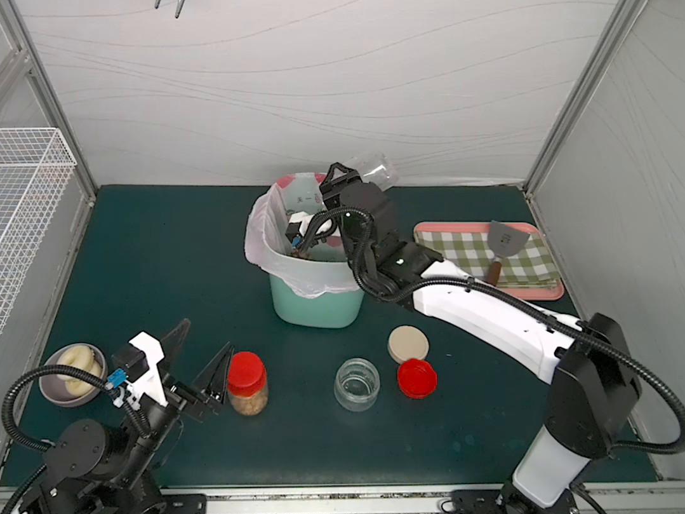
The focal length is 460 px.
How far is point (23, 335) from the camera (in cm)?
95.7
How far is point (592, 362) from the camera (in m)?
0.51
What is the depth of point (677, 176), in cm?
81.6
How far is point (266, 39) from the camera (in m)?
0.95
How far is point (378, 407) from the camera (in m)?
0.86
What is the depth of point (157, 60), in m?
0.98
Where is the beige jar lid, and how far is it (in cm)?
(407, 342), 94.2 cm
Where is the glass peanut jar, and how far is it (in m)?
(357, 381), 0.904 m
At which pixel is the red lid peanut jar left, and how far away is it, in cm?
(246, 383), 77.3 cm
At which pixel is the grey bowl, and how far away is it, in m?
(55, 389), 0.854 m
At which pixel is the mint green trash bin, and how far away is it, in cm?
(341, 308), 93.3 cm
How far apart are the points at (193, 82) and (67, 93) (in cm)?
28.5
